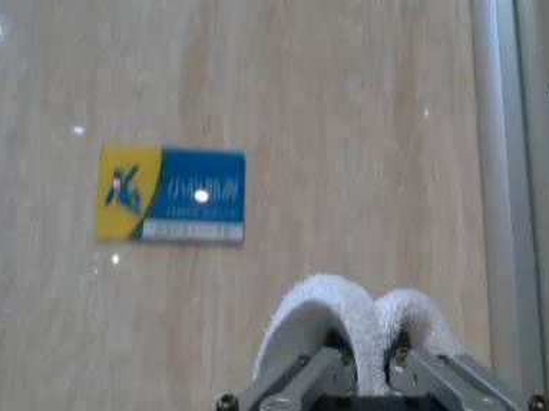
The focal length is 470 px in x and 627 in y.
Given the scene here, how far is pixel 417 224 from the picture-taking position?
1.278ft

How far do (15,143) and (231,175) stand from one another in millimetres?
166

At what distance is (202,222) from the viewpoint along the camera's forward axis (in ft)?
1.262

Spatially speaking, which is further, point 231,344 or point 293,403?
point 231,344

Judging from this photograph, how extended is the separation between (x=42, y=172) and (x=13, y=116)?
0.140 ft

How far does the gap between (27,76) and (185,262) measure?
0.172 m

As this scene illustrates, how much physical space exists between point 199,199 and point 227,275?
51 millimetres

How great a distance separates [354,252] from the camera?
1.258 feet

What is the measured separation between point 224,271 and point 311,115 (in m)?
0.124

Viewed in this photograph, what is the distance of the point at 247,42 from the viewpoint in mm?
417

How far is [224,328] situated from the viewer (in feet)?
1.213

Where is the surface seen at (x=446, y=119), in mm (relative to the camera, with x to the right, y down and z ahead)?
(158, -59, 410)

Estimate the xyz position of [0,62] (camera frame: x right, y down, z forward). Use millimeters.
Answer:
(-216, -86, 407)

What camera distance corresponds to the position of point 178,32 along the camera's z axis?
41.7cm

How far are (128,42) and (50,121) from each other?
77 mm

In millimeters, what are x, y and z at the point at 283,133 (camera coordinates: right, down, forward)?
(9, -45, 401)

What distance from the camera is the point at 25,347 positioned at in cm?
36.4

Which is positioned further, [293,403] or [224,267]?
[224,267]

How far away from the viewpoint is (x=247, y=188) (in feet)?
1.284

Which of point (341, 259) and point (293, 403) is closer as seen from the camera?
point (293, 403)

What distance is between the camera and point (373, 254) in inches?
15.09
